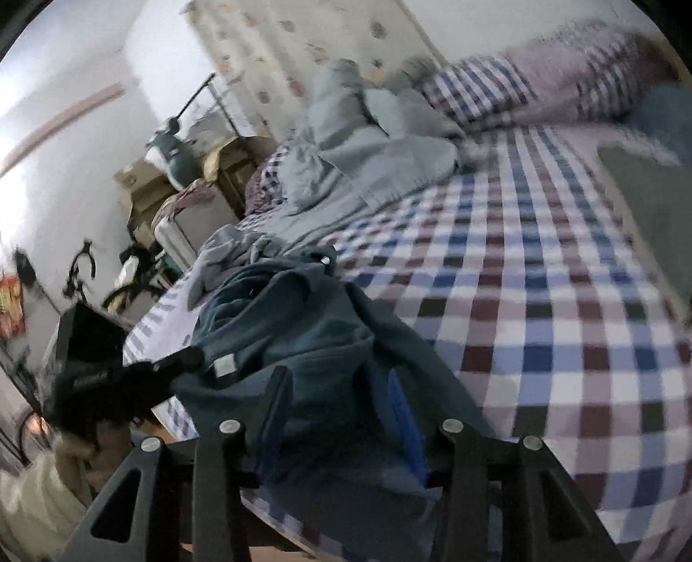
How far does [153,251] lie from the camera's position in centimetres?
158.3

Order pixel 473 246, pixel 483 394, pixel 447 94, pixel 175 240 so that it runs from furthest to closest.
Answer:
1. pixel 175 240
2. pixel 447 94
3. pixel 473 246
4. pixel 483 394

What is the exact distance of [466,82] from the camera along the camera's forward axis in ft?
2.046

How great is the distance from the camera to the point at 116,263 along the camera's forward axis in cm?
152.7

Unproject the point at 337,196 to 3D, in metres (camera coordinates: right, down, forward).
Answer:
(-0.019, -0.203, 0.647)

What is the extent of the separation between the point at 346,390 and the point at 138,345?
0.752 metres

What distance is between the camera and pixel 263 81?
51.72 inches

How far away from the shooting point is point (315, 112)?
0.713 m

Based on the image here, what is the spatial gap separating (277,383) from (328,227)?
508 mm

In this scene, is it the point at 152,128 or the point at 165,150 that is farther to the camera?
the point at 152,128

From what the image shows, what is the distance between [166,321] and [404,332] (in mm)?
631

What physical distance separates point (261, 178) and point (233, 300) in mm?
934

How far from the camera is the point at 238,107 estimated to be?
4.907 ft

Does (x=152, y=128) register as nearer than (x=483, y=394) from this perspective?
No

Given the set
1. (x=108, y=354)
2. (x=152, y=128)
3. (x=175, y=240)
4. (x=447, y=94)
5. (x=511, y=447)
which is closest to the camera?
(x=511, y=447)

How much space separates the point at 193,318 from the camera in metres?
0.517

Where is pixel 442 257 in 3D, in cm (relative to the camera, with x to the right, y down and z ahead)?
(11.9, -3.0, 32.9)

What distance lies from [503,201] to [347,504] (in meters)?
0.433

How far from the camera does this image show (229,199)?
1570mm

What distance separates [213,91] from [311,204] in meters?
1.392

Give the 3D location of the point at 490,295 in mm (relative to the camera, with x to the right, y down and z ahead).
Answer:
(134, 11, 233)

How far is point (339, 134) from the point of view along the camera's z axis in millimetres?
643

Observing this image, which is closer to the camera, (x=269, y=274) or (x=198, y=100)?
(x=269, y=274)
